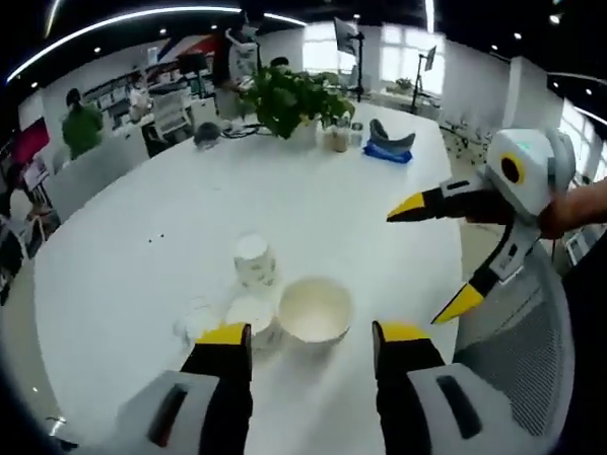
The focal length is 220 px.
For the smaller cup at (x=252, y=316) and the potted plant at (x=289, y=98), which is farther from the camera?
the potted plant

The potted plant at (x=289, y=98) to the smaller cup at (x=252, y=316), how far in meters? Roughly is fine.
roughly 0.61 m

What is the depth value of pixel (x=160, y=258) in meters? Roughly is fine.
roughly 0.37 m

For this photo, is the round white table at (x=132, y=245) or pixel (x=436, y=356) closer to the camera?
pixel (x=436, y=356)

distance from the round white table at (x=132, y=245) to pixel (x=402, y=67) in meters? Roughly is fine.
roughly 5.53 m

